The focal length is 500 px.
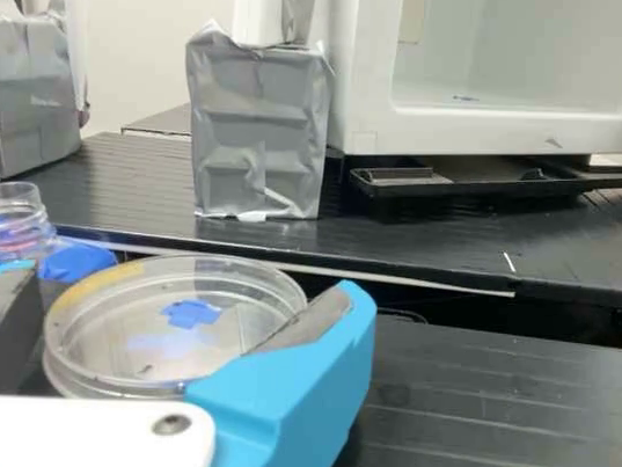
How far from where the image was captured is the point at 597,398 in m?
0.181

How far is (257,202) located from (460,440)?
9.13 inches

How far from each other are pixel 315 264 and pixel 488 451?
6.61 inches

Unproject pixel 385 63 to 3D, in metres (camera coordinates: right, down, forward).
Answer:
(0.052, -0.120, 0.356)

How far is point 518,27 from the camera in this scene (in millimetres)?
582

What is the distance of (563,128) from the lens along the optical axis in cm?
43.3

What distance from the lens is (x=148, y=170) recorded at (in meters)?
0.454

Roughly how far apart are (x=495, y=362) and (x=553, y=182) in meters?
0.246

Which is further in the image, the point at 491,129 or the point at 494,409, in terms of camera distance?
the point at 491,129

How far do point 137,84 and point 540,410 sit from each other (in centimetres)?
124.9

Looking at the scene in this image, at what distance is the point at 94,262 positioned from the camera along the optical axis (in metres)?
0.298

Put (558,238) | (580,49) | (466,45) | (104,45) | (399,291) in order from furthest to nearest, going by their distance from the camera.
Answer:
1. (104,45)
2. (466,45)
3. (580,49)
4. (558,238)
5. (399,291)

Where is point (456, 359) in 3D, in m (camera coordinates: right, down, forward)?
(0.059, 0.051, 0.200)

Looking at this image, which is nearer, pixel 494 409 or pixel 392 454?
pixel 392 454

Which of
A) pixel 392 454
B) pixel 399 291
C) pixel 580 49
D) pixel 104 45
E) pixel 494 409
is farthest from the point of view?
pixel 104 45

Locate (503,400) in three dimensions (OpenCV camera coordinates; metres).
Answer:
(0.069, 0.060, 0.177)

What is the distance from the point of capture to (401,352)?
0.666 ft

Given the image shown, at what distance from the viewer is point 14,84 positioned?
398 millimetres

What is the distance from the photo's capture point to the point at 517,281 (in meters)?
0.286

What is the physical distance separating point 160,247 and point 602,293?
0.261 metres

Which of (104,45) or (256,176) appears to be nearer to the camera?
(256,176)

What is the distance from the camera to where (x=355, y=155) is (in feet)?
1.350

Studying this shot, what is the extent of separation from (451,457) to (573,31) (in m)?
0.507
